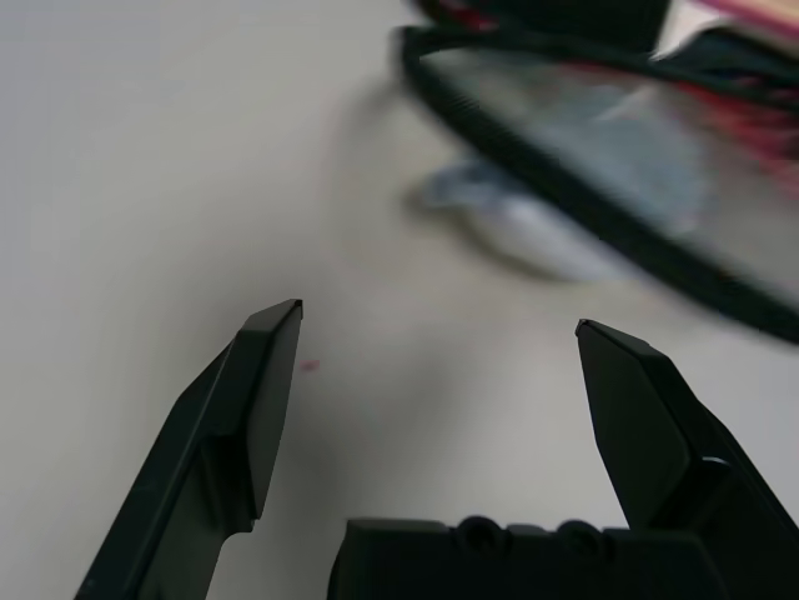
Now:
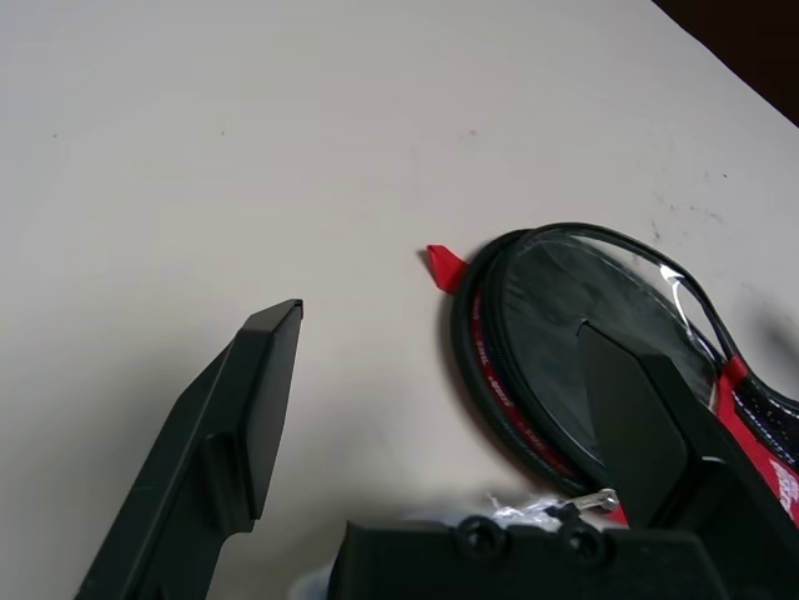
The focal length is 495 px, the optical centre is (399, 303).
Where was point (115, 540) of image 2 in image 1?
on the gripper
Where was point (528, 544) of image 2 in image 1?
on the gripper
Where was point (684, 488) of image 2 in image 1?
on the gripper
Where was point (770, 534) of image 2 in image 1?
on the gripper
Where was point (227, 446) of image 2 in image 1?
on the gripper
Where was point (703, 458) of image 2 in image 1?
on the gripper
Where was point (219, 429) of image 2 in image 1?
on the gripper
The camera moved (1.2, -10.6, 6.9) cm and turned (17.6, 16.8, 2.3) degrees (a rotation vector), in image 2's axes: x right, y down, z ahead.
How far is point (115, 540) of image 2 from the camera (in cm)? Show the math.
Same point in image 1: it moves with the camera, so can't triangulate
Depth by eye ≈ 6.2 cm
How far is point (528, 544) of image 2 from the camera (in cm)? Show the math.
Same point in image 1: it moves with the camera, so can't triangulate
Depth by eye ≈ 6.0 cm
